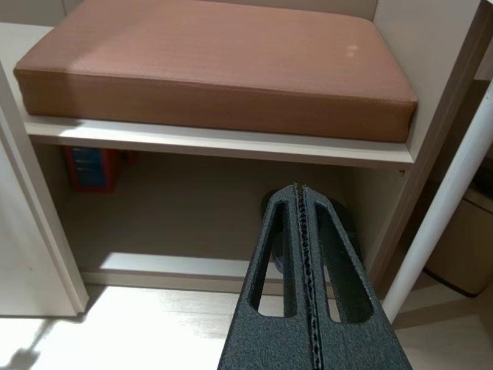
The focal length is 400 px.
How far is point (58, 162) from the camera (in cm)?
98.9
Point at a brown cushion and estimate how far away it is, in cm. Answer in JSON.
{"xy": [192, 63], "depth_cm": 68.3}
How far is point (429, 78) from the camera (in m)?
0.633
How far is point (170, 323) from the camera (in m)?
0.891
